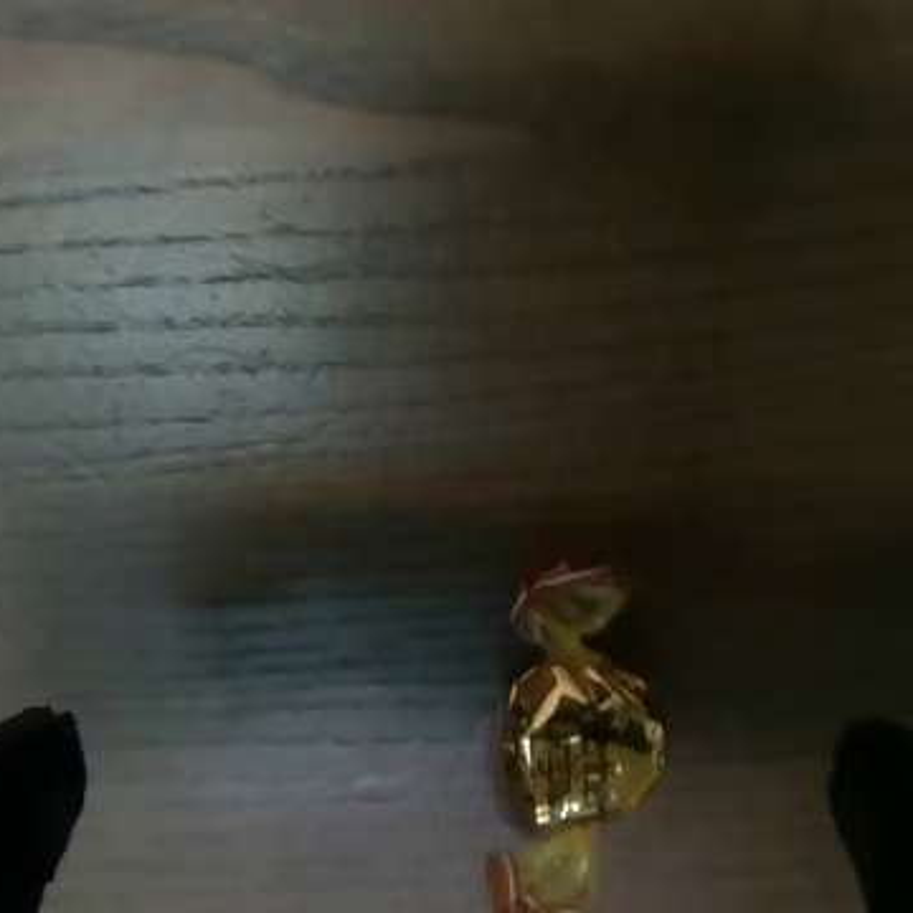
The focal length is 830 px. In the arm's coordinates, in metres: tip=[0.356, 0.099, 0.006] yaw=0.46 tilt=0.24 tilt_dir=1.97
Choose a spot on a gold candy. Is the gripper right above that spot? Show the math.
Gold candy: pixel (576, 724)
Spot straight below the gripper: (466, 640)
Offset right in the image ~ 0.014 m
Offset up in the image ~ -0.005 m
Image right, in the arm's axes = (cos(yaw), sin(yaw)) = (cos(0.46), sin(0.46)) = (0.896, 0.444)
Image up, in the arm's axes = (-sin(yaw), cos(yaw)) = (-0.444, 0.896)
Move = offset right * image right + offset up * image up = 0.014 * (0.896, 0.444) + (-0.005) * (-0.444, 0.896) = (0.015, 0.002) m
Goal = tip + move = (0.356, 0.099) + (0.015, 0.002) = (0.371, 0.101) m
Length of the move = sqrt(0.015**2 + 0.002**2) = 0.015 m
Lined up (within 0.02 m)? 0.015 < 0.02, so yes
